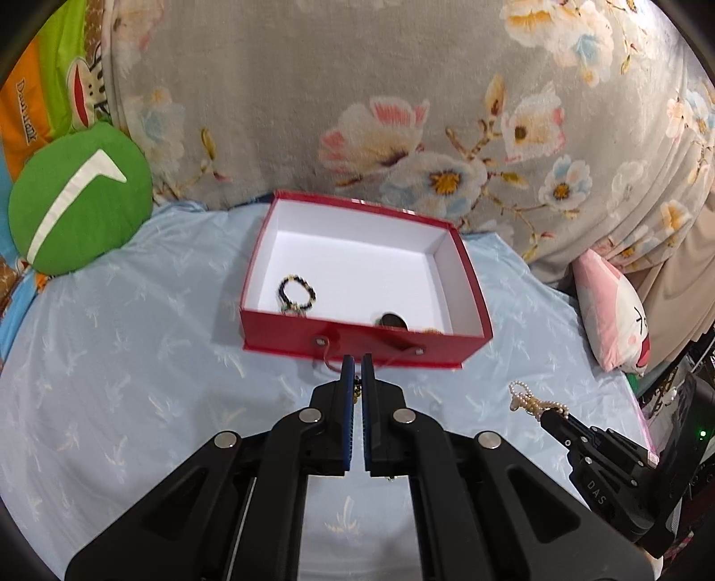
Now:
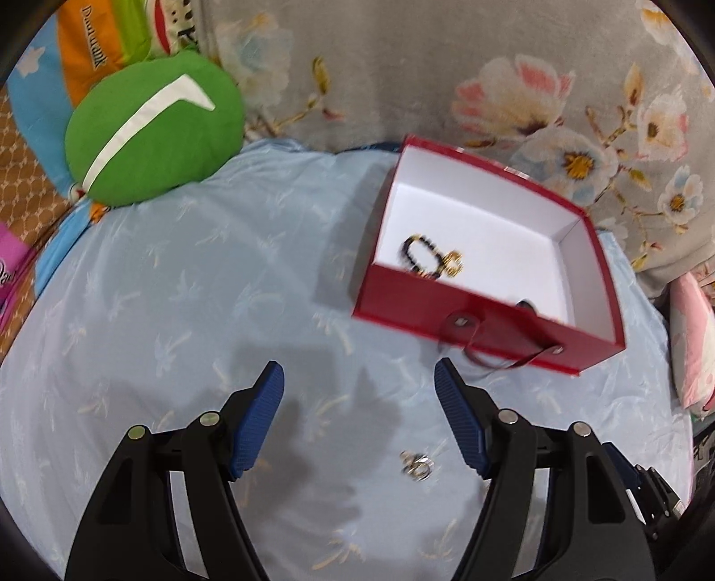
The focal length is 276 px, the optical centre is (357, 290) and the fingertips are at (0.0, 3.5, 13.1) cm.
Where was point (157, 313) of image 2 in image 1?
[102, 365]
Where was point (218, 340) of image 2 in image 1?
[150, 379]
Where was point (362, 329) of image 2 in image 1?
[251, 358]
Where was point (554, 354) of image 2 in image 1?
[418, 355]
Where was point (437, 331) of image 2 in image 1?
[308, 352]
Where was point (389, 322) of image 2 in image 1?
[271, 350]
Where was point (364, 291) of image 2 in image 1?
[245, 330]
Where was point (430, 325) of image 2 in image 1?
[303, 348]
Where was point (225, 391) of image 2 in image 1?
[161, 416]
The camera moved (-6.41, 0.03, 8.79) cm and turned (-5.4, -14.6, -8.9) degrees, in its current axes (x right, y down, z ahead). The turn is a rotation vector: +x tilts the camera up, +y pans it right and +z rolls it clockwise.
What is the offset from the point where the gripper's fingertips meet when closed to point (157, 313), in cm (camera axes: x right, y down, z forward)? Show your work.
In image 1: (102, 365)
Lens distortion: too large to triangulate
Depth ≈ 24.3 cm
Right of the camera ≈ -22.0 cm
Down from the camera ≈ 2.5 cm
Offset = (right, down, depth) - fingertips = (-22.0, 2.5, 24.3) - (0.0, 3.5, 13.1) = (-22.0, -1.0, 11.2) cm
Would closing now pinch that exact spot? no
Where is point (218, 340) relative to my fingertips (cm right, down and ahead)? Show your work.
In image 1: (150, 379)
Lens distortion: too large to triangulate
Depth ≈ 24.2 cm
Right of the camera ≈ -13.6 cm
Down from the camera ≈ 4.9 cm
Offset = (right, down, depth) - fingertips = (-13.6, 4.9, 24.2) - (0.0, 3.5, 13.1) = (-13.6, 1.4, 11.1) cm
Would closing now pinch that exact spot? no
